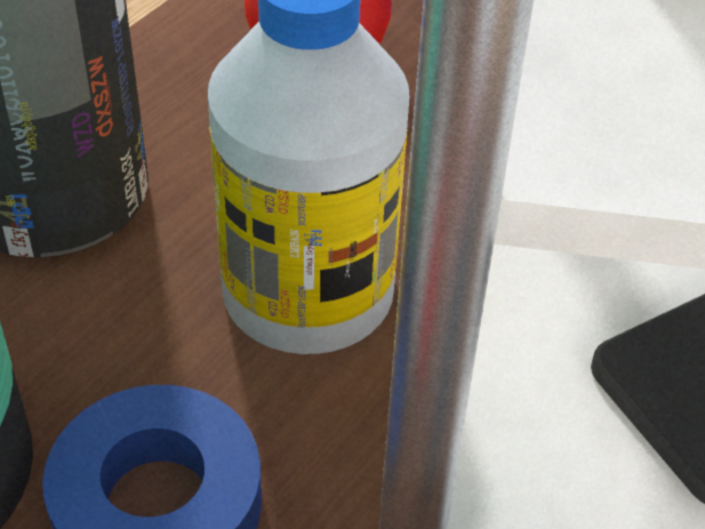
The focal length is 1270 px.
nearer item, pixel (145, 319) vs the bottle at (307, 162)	The bottle at (307, 162)
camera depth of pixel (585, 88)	0.295 metres
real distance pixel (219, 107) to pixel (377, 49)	0.052 metres
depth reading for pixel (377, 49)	0.391 metres
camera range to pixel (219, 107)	0.390 metres
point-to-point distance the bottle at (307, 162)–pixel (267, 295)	0.066 metres
